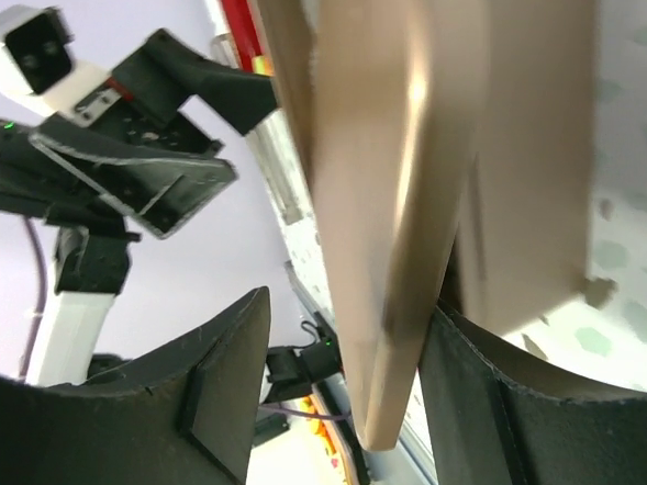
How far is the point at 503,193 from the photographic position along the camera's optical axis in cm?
14.0

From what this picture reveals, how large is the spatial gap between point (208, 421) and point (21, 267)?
888 millimetres

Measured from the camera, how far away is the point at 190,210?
28.8cm

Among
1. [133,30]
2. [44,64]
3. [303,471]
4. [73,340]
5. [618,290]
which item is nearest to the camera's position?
[618,290]

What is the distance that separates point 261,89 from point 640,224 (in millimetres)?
259

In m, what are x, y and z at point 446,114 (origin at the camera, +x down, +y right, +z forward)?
(-0.028, 0.027, 0.093)

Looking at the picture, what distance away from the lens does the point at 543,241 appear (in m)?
0.156

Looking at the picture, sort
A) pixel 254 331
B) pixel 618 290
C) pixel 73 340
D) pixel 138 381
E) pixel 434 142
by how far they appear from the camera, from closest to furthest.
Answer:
pixel 138 381, pixel 434 142, pixel 254 331, pixel 618 290, pixel 73 340

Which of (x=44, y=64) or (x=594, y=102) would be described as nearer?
(x=594, y=102)

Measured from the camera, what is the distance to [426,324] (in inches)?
4.84

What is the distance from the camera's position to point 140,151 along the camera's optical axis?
268mm

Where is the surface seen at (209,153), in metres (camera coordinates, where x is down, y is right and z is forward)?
(-0.072, -0.092, 0.353)

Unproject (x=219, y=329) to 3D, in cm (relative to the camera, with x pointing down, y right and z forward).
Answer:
(2.1, -2.5, 10.5)

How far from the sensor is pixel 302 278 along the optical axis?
874 millimetres

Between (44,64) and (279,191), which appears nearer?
(44,64)

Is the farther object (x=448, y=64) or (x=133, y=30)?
(x=133, y=30)

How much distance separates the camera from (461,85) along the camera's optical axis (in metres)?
0.090

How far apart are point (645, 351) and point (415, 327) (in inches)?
4.09

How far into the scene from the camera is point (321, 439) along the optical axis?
1.141 metres

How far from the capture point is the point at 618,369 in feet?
0.577

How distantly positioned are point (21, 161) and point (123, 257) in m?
0.115

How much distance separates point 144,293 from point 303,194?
487 millimetres

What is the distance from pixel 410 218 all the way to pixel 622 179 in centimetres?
9.0
